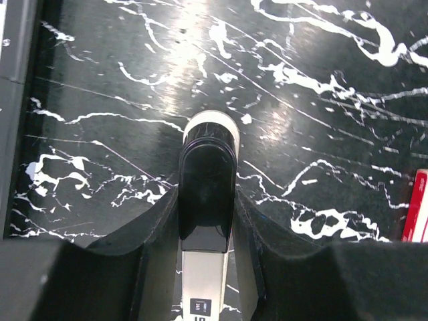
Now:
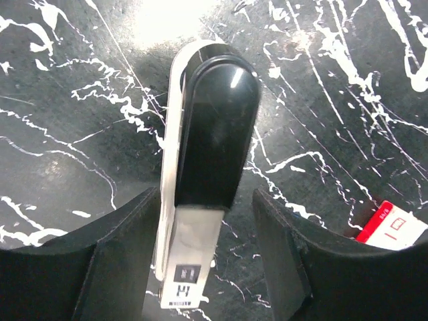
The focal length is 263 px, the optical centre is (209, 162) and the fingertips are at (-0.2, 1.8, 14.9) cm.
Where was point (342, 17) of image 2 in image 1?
[280, 50]
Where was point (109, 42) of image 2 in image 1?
[119, 160]
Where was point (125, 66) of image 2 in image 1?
[137, 170]
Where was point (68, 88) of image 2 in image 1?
[108, 202]
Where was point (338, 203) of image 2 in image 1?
[368, 193]
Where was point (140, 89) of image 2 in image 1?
[154, 180]
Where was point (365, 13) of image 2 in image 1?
[300, 36]
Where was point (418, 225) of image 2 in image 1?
out of view
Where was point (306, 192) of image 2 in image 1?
[329, 196]
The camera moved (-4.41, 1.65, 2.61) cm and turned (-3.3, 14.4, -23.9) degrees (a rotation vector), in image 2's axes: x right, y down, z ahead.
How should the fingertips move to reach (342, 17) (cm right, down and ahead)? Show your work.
Match in image 1: (280, 50)
Lens distortion: small
Without the rotation = (280, 50) rotated by (3.3, -14.4, 23.9) degrees = (255, 63)
Disparity in x = 255 − 342 = -87 px
Pixels from centre = 255 − 209 = 46 px
Depth = (focal length × move right − pixels from centre × move ahead) ÷ disparity = (263 × (-4.41) − 46 × 2.61) ÷ (-87) = (-1159.83 − 120.06) ÷ (-87) = -1279.89 ÷ (-87) = 14.7 cm
Right of the camera ≈ 7.6 cm
Down from the camera ≈ -8.3 cm
From the fingertips = (right, down, depth) − fingertips = (7.6, -8.3, 14.7) − (-0.2, 1.8, 14.9) = (7.8, -10.1, -0.2) cm
Would the fingertips close on that exact spot? no
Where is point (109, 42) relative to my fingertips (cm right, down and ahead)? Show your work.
Match in image 1: (119, 160)
Lens distortion: small
Without the rotation = (119, 160) rotated by (3.3, -14.4, 23.9) degrees = (51, 88)
Disparity in x = 51 − 109 = -58 px
Pixels from centre = 51 − 209 = -158 px
Depth = (focal length × move right − pixels from centre × move ahead) ÷ disparity = (263 × (-4.41) − (-158) × 2.61) ÷ (-58) = (-1159.83 − (-412.38)) ÷ (-58) = -747.45 ÷ (-58) = 12.9 cm
Right of the camera = (x − centre x) × depth ÷ focal length = (109 − 209) × 12.9 ÷ 263 = -4.9 cm
Down from the camera = (y − centre y) × depth ÷ focal length = (42 − 162) × 12.9 ÷ 263 = -5.9 cm
From the fingertips = (right, down, depth) − fingertips = (-4.9, -5.9, 12.9) − (-0.2, 1.8, 14.9) = (-4.7, -7.7, -2.0) cm
Would the fingertips close on that exact spot? no
